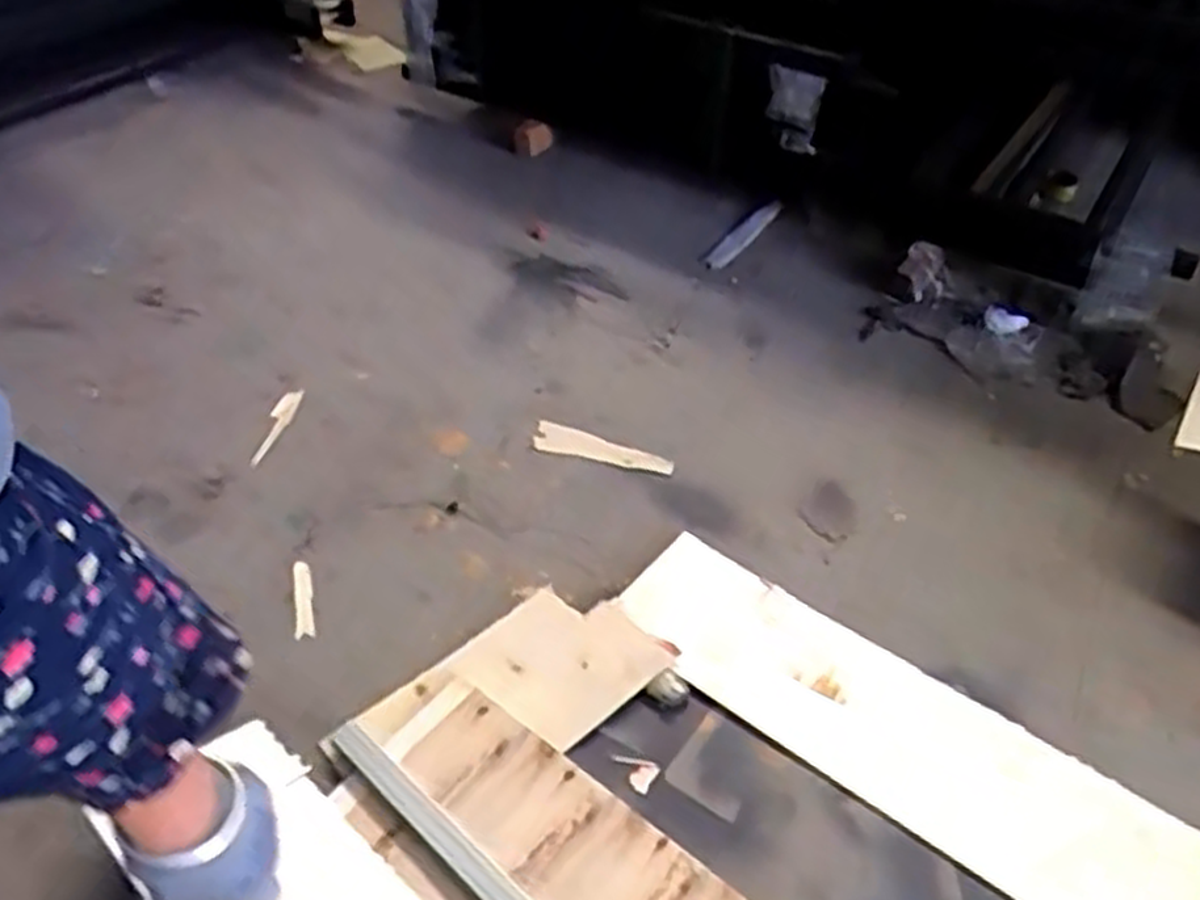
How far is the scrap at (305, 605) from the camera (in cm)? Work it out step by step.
Endpoints: (302, 561), (304, 637)
Real size ≈ 11.6 cm
Apparent size = √((304 − 302)² + (637 − 561)²) = 76 px
Focal length ≈ 970 px
Distance = focal length × real size ÷ apparent size = 970 × 11.6 ÷ 76 = 148.1 cm
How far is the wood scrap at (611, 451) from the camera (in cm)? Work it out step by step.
Endpoints: (535, 433), (674, 468)
Real size ≈ 24.8 cm
Apparent size = √((674 − 535)² + (468 − 433)²) = 143 px
Distance = focal length × real size ÷ apparent size = 970 × 24.8 ÷ 143 = 168.2 cm
